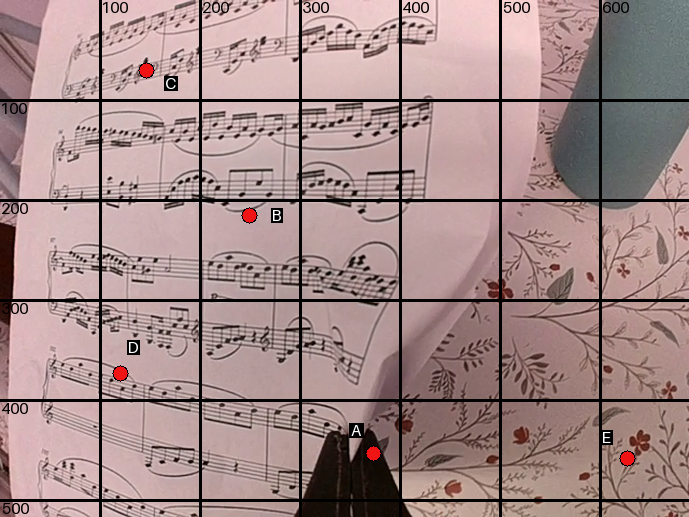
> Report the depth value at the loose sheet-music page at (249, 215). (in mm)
102 mm
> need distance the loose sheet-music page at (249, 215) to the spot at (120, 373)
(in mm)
76 mm
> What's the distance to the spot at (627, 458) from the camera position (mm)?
179 mm
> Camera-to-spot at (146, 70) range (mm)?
105 mm
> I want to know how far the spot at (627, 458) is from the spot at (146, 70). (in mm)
348 mm
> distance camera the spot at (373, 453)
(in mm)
77 mm
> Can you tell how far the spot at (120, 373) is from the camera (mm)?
110 mm
